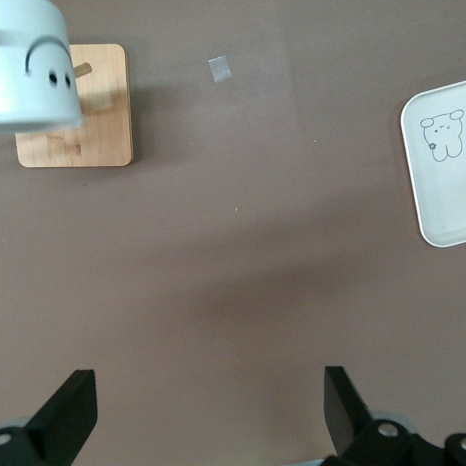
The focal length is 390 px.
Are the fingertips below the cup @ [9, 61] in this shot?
yes
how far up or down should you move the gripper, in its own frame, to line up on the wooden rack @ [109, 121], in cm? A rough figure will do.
up 18 cm
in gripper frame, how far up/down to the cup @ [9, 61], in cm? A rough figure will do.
up 16 cm
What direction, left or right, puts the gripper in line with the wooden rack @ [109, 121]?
left
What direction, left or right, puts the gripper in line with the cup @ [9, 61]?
left
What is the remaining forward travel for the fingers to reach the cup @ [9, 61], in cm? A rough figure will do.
10 cm
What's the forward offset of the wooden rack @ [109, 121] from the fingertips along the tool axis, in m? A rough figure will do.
0.37 m
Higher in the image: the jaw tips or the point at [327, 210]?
the point at [327, 210]
